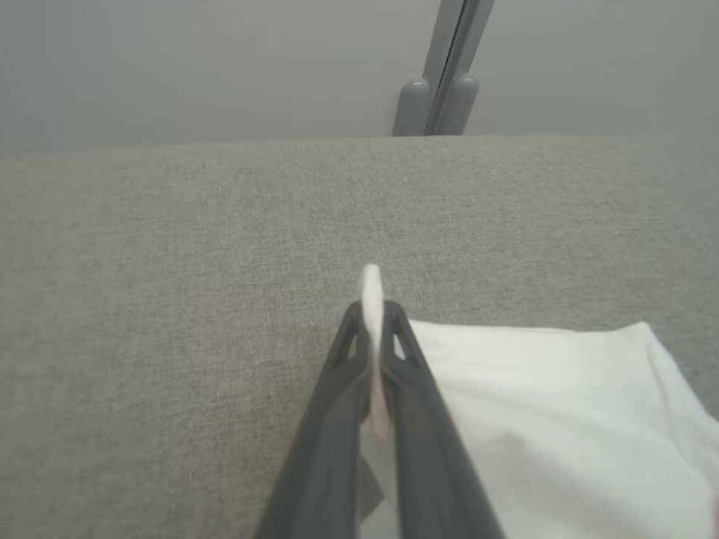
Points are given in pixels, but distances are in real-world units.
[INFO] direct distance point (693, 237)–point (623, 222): 4 centimeters
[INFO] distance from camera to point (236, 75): 41 centimeters
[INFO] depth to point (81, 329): 13 centimeters
